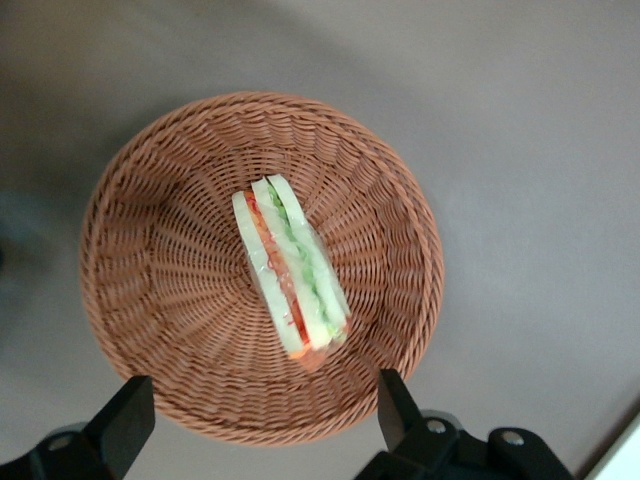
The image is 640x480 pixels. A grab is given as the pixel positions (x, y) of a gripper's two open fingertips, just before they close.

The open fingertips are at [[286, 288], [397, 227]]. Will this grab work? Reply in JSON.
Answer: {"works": false, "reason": "finger_hits_object"}

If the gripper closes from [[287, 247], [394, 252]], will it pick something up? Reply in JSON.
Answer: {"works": false, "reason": "misses"}

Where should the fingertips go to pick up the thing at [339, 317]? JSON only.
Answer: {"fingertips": [[250, 325], [358, 262]]}

